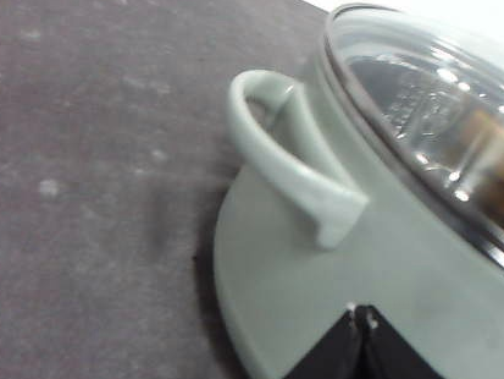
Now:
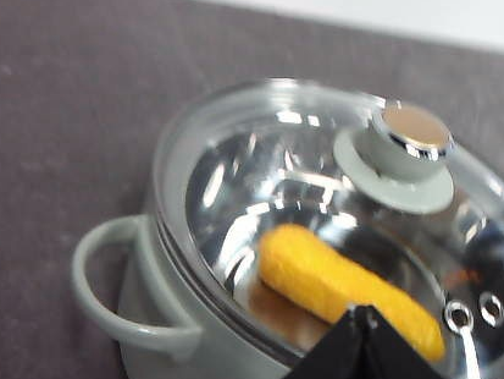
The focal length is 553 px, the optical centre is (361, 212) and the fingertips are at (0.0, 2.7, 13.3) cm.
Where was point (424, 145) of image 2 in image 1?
out of view
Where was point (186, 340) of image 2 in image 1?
[345, 208]
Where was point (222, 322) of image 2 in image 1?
[403, 186]
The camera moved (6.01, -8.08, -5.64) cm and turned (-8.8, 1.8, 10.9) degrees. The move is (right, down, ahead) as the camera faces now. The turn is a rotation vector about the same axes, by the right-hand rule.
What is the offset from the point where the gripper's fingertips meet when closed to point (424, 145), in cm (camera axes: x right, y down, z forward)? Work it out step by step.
Same point in image 1: out of view, so can't triangulate
Estimated depth: about 27.0 cm
Right of the camera = (x - centre x) * depth / focal length = (424 - 361) * 27.0 / 553 = 3.1 cm
Down from the camera = (y - centre y) * depth / focal length = (145 - 212) * 27.0 / 553 = -3.3 cm
Offset = (right, down, depth) - fingertips = (3.1, -3.3, 27.0) - (0.0, 2.7, 13.3) = (3.1, -6.0, 13.7) cm
Between the fingers? no
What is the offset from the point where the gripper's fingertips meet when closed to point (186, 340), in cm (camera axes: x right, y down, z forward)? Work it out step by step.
Same point in image 1: (345, 208)
Lens distortion: small
Without the rotation = (345, 208) rotated by (8.8, -1.8, -10.9) degrees = (319, 128)
Shift in y = 128 - 340 = -212 px
Pixels from centre = 128 - 212 = -84 px
Depth = (focal length * move down - pixels from centre * move ahead) / shift = (553 * (-8.08) - (-84) * (-5.64)) / (-212) = (-4468.24 - 473.76) / (-212) = -4942 / (-212) = 23.3 cm
Right of the camera = (x - centre x) * depth / focal length = (186 - 361) * 23.3 / 553 = -7.4 cm
Down from the camera = (y - centre y) * depth / focal length = (340 - 212) * 23.3 / 553 = 5.4 cm
Offset = (right, down, depth) - fingertips = (-7.4, 5.4, 23.3) - (0.0, 2.7, 13.3) = (-7.4, 2.7, 10.0) cm
Between the fingers? no
